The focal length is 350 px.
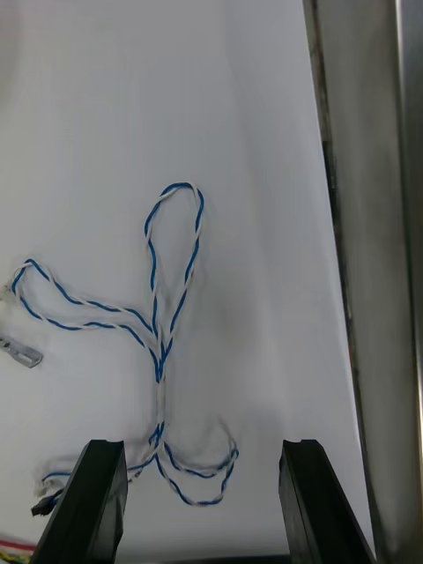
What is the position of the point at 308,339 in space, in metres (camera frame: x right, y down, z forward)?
(0.040, 0.022, 0.131)

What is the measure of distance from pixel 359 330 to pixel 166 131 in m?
0.096

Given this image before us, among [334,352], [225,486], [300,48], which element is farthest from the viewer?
[225,486]

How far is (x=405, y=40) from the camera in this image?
3.12 inches

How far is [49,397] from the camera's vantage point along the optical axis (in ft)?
0.478

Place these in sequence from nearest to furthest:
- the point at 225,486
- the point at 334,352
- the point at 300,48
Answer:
1. the point at 300,48
2. the point at 334,352
3. the point at 225,486

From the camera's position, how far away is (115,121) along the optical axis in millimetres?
115

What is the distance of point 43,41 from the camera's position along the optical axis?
0.110m

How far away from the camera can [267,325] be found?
5.15 inches

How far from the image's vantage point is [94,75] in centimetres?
11.1

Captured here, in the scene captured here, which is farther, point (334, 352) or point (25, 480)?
point (25, 480)

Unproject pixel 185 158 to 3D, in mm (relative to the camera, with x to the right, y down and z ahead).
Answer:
(-6, -41, 117)

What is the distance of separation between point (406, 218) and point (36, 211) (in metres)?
0.119

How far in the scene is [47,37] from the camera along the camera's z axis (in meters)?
0.109

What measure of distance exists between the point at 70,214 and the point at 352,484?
158 mm

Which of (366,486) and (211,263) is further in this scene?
(366,486)

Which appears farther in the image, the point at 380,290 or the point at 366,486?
the point at 366,486

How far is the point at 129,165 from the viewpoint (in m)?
0.118

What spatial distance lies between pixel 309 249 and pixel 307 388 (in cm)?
5.5

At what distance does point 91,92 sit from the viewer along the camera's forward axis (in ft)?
0.370

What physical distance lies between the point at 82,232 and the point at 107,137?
3.4cm

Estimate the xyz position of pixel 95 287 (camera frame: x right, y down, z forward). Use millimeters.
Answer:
(-41, 2, 131)
